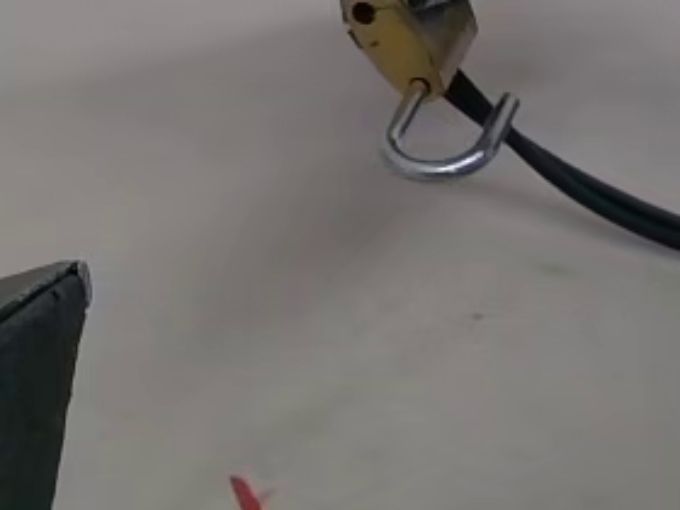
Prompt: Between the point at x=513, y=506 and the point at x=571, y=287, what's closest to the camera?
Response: point at x=513, y=506

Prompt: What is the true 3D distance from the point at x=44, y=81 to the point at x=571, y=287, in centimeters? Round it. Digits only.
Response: 17

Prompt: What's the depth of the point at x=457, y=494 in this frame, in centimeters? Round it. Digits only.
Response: 21

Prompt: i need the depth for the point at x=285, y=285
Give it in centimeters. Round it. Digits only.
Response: 25

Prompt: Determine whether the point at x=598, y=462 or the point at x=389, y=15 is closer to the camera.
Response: point at x=389, y=15

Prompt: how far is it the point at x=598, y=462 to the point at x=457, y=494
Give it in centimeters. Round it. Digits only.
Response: 4

